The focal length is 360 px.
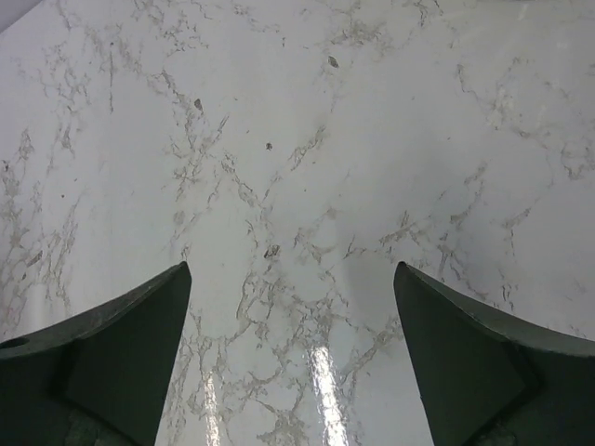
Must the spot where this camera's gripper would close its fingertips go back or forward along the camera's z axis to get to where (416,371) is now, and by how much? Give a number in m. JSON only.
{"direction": "back", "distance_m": 0.023}

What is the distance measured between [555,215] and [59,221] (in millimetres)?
423

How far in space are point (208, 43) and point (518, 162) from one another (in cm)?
28.5

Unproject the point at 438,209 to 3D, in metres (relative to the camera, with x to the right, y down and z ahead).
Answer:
(0.085, -0.009, 0.216)

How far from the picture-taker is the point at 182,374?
0.26 metres

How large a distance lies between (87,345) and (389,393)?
0.17 metres

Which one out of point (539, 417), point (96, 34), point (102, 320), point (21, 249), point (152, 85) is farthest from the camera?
point (96, 34)

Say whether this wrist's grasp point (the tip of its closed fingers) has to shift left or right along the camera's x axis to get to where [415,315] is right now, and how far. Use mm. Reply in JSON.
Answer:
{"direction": "right", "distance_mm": 44}

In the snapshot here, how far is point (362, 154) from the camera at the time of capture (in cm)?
24.6

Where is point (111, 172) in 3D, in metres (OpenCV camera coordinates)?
(-0.183, -0.051, 0.357)

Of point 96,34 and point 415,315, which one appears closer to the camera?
point 415,315

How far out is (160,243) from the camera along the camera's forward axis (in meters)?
0.30

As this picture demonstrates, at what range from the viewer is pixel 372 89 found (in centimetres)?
25.5

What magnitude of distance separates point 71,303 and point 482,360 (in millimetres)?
359

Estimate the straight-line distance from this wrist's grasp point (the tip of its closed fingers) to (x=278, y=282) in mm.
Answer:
102

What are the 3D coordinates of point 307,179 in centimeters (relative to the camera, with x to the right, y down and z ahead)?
(0.8, -3.1, 25.9)

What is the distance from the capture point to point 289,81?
28.8 centimetres

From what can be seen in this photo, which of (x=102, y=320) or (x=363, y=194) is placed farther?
(x=363, y=194)

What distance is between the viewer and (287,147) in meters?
0.27

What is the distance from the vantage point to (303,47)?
29.1 cm

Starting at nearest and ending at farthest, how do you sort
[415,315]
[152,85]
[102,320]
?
[102,320], [415,315], [152,85]

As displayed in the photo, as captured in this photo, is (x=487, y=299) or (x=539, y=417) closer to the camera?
(x=539, y=417)

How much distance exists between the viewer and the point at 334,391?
21.5 cm

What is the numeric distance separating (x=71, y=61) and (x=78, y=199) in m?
0.20

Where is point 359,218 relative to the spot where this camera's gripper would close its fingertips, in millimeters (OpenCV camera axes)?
(43, -24, 86)

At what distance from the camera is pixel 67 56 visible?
1.486 feet

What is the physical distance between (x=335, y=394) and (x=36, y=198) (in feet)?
1.27
